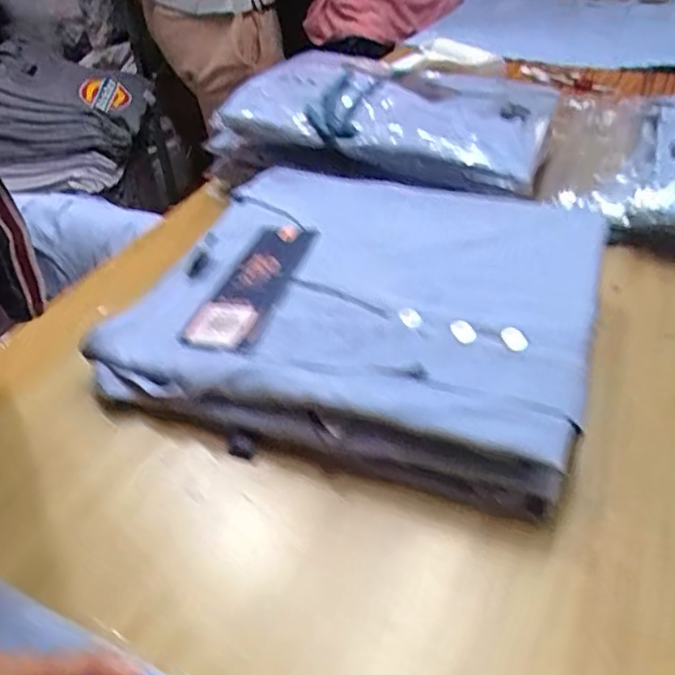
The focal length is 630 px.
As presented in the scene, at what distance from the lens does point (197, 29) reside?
1266mm

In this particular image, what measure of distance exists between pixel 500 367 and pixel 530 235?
118 millimetres

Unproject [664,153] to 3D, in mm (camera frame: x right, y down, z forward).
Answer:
(270, -152, 517)

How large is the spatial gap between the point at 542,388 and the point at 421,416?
0.060 meters

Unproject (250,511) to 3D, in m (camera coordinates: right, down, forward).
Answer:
(-0.045, 0.090, 0.325)

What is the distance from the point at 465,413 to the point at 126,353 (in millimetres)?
198

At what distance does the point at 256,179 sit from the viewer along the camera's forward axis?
1.652ft

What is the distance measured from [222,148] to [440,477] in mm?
358

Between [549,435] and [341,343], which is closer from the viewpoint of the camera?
[549,435]

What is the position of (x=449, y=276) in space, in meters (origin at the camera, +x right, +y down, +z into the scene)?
(0.067, -0.037, 0.375)

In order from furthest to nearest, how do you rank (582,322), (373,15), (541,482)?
(373,15), (582,322), (541,482)

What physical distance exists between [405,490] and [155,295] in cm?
20.7

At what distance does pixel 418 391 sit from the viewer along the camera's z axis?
319mm

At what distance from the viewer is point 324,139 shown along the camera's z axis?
0.498m

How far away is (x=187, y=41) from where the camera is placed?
129.7cm

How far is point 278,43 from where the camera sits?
1323 mm

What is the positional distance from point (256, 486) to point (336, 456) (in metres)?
0.045

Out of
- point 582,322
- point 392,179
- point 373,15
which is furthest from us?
point 373,15

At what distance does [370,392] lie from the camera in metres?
0.323

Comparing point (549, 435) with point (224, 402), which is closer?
point (549, 435)

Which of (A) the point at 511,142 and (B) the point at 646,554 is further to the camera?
(A) the point at 511,142

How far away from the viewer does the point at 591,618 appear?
0.273 meters

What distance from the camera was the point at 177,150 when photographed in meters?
2.296
